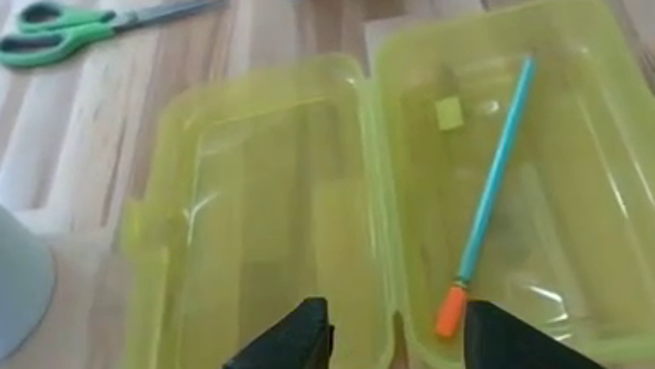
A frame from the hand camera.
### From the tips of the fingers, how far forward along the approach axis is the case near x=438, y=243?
19.0 centimetres.

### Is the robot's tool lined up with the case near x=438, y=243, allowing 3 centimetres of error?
No.

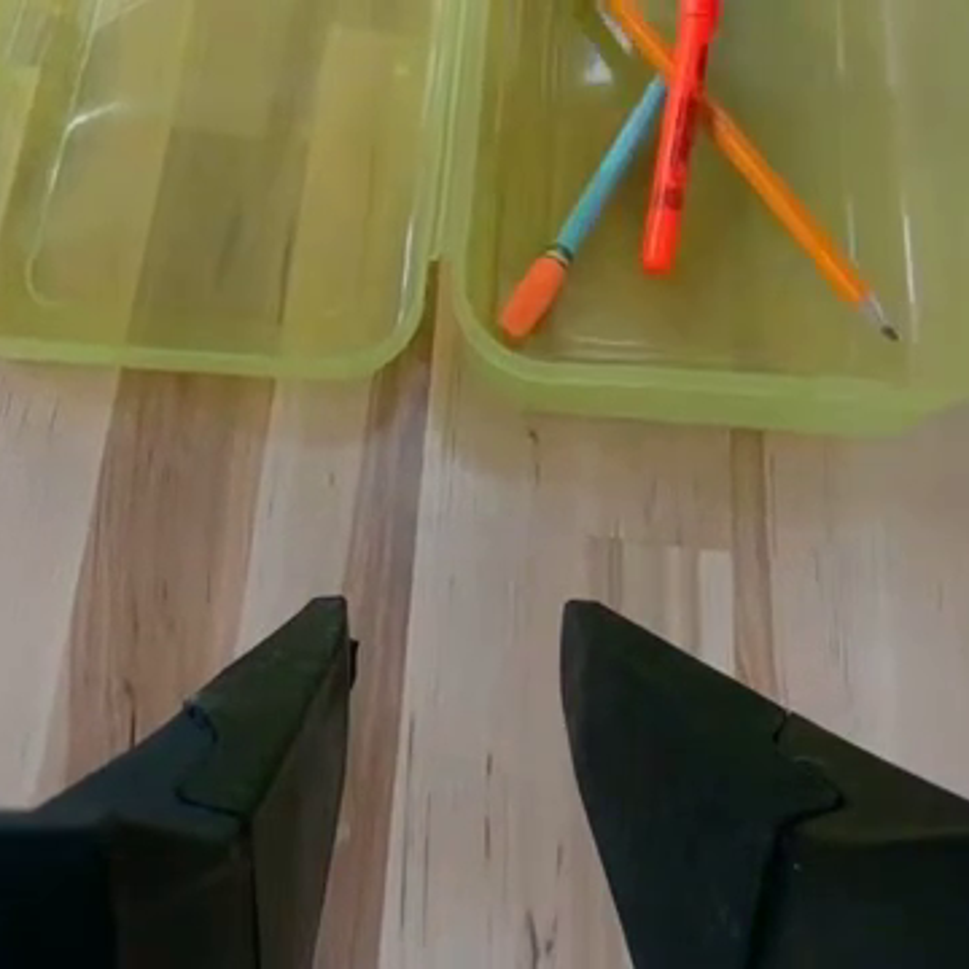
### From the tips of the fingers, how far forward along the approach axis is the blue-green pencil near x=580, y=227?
17.3 centimetres.

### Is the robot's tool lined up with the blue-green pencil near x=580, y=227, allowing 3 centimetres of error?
No.

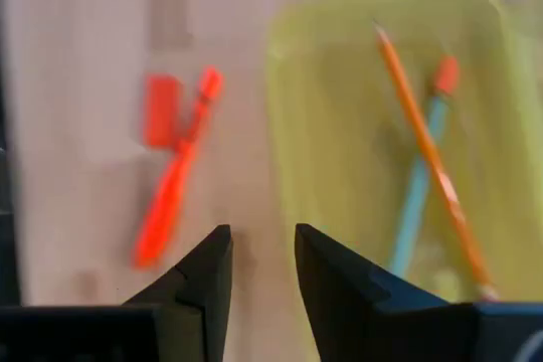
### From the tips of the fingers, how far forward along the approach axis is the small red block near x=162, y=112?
12.3 centimetres.

